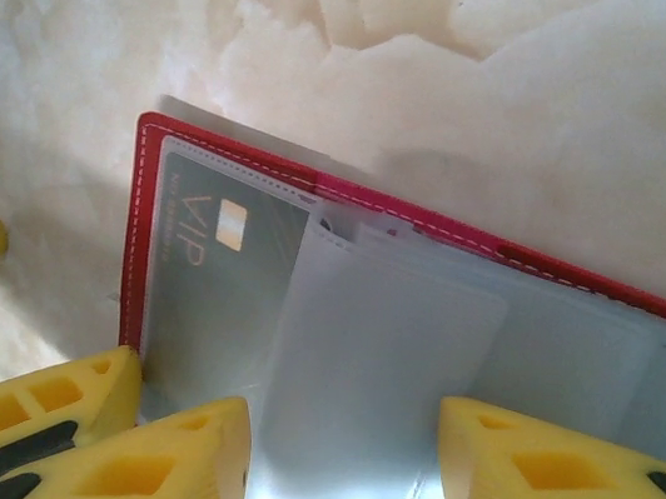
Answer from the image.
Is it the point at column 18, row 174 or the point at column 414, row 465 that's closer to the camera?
the point at column 414, row 465
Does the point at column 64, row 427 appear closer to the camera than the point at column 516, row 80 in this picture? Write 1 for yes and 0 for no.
0
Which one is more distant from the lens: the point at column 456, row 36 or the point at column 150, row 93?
the point at column 150, row 93
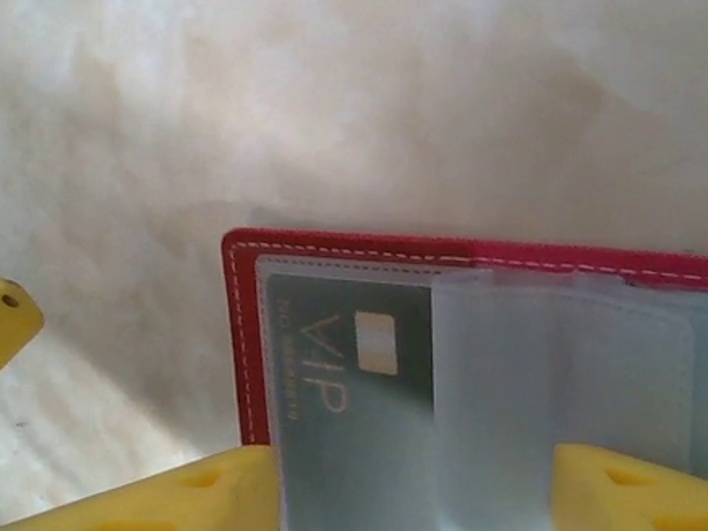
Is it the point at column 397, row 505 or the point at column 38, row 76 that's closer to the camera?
the point at column 397, row 505
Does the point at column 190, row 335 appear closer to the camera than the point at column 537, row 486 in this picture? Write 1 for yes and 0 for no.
0
